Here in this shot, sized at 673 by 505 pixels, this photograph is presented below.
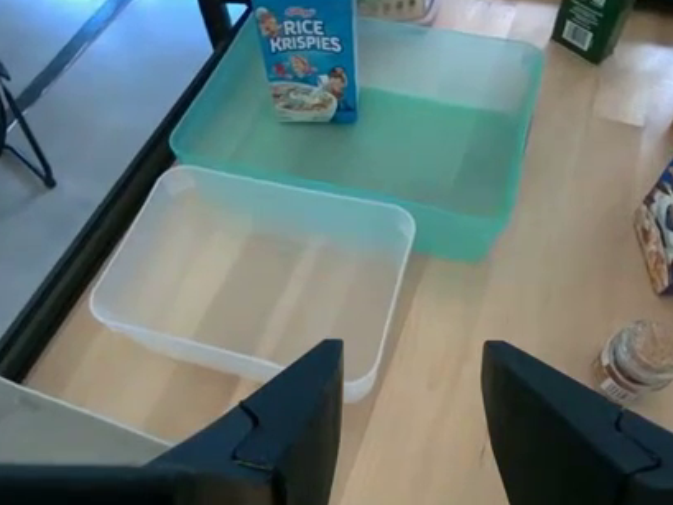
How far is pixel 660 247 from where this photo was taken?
0.369 m

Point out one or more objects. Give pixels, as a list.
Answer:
- clear bin [249,273]

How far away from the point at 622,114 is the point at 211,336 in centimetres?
40.5

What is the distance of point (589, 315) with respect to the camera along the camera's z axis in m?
0.373

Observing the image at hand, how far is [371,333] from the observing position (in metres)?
0.379

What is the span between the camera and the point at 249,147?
48.2 centimetres

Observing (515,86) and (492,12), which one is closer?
(515,86)

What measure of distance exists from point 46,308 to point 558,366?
0.363 m

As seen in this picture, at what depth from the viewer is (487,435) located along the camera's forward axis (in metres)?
0.335

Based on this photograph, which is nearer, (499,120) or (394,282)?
(394,282)

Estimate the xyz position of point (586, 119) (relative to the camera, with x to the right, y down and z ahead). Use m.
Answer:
(0.226, -0.120, 0.472)

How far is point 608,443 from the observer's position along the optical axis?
0.203ft

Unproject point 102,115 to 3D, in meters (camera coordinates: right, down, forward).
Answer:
(-0.752, -0.439, 1.763)

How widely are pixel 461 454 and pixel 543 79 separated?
14.19 inches

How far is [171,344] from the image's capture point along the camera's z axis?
336 mm

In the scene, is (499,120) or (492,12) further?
(492,12)

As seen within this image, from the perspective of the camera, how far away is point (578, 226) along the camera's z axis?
414 mm

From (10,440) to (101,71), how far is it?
1.806 meters
